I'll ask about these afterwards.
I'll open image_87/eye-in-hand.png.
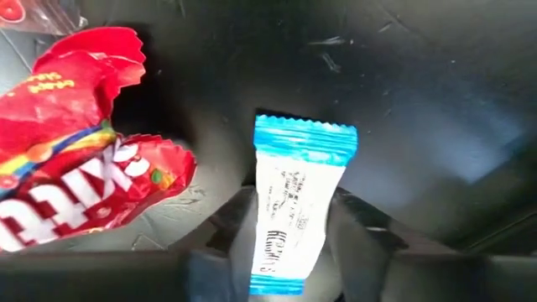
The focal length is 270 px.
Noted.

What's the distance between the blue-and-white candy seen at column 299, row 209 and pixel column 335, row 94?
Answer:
Estimated: 41 millimetres.
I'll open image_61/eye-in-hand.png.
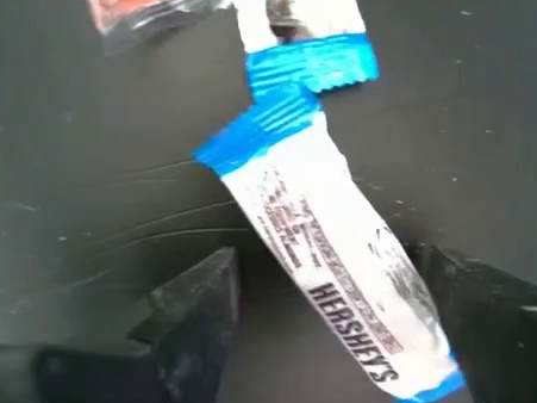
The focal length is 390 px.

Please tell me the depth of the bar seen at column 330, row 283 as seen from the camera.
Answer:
Approximately 99 millimetres.
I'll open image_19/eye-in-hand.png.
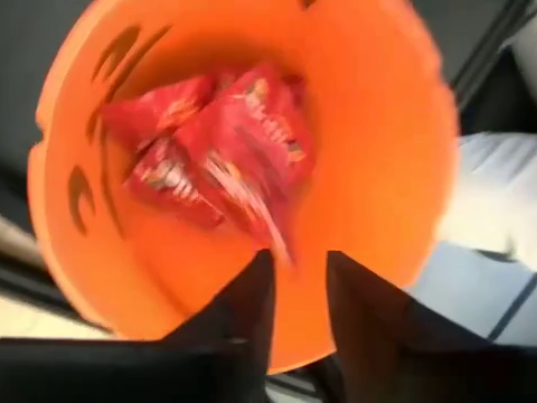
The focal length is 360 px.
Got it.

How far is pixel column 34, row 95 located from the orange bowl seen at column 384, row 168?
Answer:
I'd say 218 millimetres.
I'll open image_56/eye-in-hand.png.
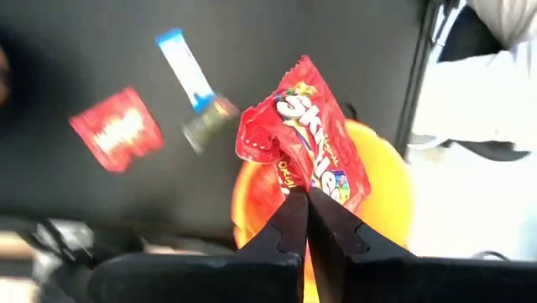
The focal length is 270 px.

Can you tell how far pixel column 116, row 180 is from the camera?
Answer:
The camera is 332 millimetres from pixel column 116, row 180.
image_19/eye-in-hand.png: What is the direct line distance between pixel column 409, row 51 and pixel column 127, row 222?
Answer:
About 165 millimetres apart.
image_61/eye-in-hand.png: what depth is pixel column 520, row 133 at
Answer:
Estimated at 112 millimetres.
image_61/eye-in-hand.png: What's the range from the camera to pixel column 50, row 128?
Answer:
The camera is 102 millimetres from pixel column 50, row 128.
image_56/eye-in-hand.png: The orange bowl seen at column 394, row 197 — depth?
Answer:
270 millimetres or so.
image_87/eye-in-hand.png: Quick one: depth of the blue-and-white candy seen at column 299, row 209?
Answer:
The blue-and-white candy seen at column 299, row 209 sits about 96 millimetres away.
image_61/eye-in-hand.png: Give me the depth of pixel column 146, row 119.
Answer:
103 millimetres.
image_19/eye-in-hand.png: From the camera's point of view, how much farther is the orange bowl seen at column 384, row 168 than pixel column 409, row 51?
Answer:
That's about 48 millimetres.
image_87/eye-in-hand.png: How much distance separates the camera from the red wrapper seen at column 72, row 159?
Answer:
67 millimetres or so.
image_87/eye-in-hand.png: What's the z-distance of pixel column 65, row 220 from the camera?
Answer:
That's 67 millimetres.
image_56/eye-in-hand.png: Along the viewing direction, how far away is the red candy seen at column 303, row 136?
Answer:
111 millimetres from the camera.
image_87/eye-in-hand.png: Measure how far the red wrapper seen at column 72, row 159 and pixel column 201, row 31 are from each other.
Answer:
Roughly 47 millimetres in a straight line.
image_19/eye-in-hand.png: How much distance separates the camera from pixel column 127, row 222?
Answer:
That's 201 millimetres.
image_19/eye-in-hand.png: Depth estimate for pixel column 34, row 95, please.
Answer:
Roughly 222 millimetres from the viewpoint.
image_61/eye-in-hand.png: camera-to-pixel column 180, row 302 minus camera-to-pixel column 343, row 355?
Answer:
Close to -39 millimetres.
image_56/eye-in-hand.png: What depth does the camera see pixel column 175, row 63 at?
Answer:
About 328 millimetres from the camera.
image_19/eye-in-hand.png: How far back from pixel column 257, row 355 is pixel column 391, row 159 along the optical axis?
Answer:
By about 135 millimetres.
